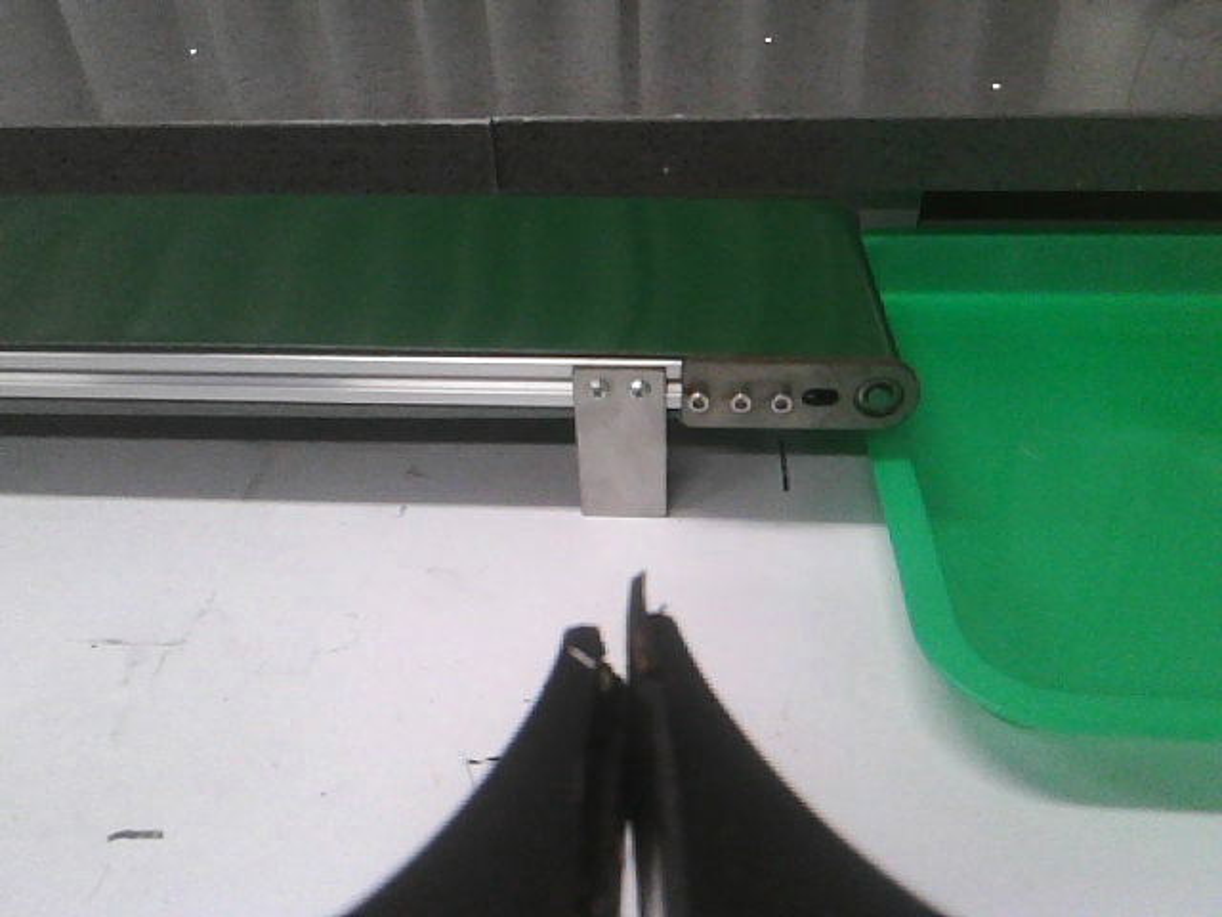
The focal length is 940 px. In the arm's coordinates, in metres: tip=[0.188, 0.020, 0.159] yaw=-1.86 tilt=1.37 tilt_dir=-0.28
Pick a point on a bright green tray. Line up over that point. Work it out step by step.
Bright green tray: at (1051, 482)
Where the gripper would land: below the image
Gap right in the image ≈ 0.167 m
Gap up in the image ≈ 0.230 m
Image right, in the arm's axes = (cos(yaw), sin(yaw)) = (cos(-1.86), sin(-1.86)) = (-0.285, -0.958)
Image up, in the arm's axes = (-sin(yaw), cos(yaw)) = (0.958, -0.285)
Move = gap right × image right + gap up × image up = 0.167 × (-0.285, -0.958) + 0.230 × (0.958, -0.285) = (0.173, -0.226) m
New position = tip + move = (0.188, 0.020) + (0.173, -0.226) = (0.361, -0.206) m
Length of the move = √(0.173² + (-0.226)²) = 0.285 m
Lined up to begin with (within 0.02 m)? 0.285 ≥ 0.02, so no
